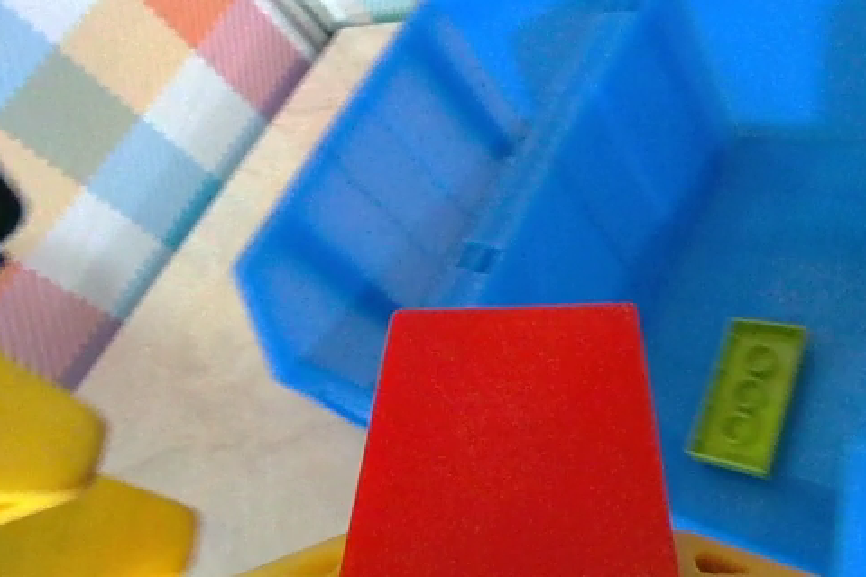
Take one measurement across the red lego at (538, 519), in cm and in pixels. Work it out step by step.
Actual size ≈ 3.2 cm
Opposite edges: (350, 519), (670, 519)
Size in pixels = 670 − 350 = 320 px
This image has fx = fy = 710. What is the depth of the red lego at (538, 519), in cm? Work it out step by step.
Distance from the camera = focal length × actual size ÷ size in pixels = 710 × 3.2 ÷ 320 = 7.1 cm
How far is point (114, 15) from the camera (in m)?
0.649
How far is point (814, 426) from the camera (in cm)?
27.9
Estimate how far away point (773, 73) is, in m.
0.332
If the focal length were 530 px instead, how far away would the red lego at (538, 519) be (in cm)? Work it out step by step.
Distance from the camera = focal length × actual size ÷ size in pixels = 530 × 3.2 ÷ 320 = 5.3 cm
